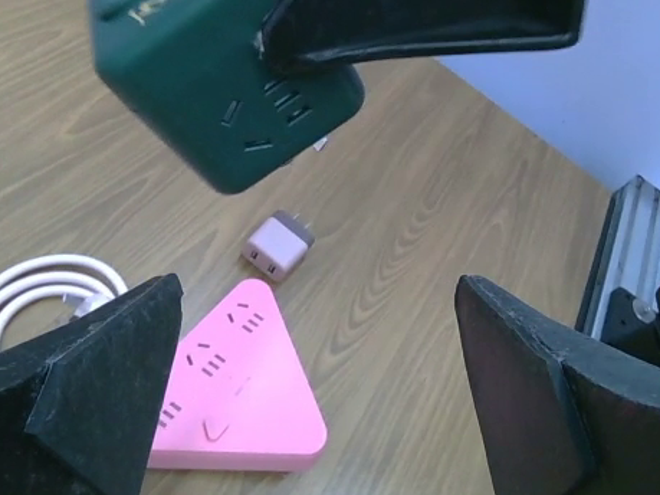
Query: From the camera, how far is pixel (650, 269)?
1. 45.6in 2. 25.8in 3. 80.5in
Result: 2. 25.8in
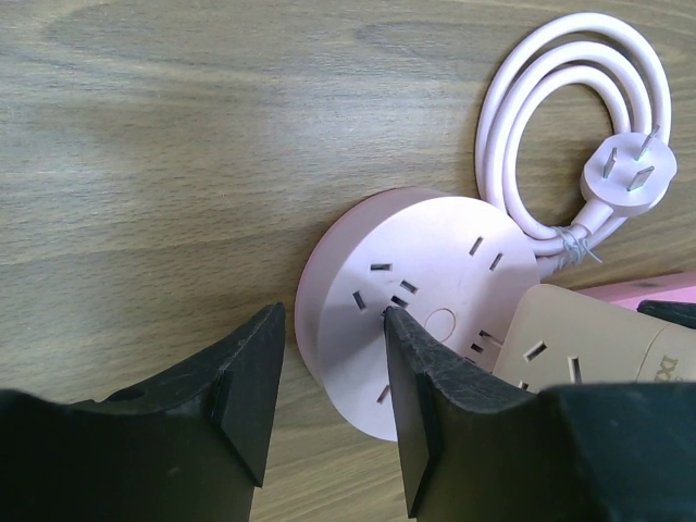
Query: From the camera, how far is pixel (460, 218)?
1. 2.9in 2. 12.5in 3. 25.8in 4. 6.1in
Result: 4. 6.1in
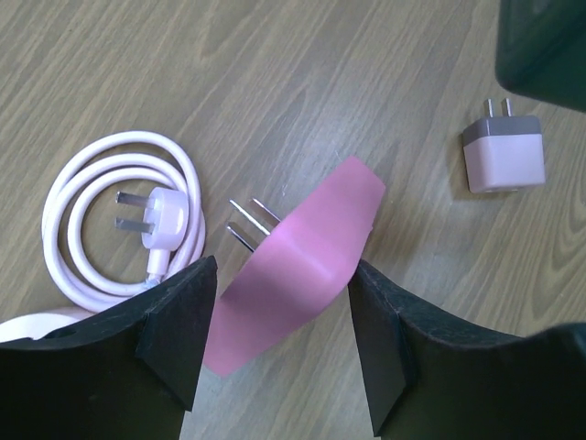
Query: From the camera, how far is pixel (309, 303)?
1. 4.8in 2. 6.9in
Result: 1. 4.8in
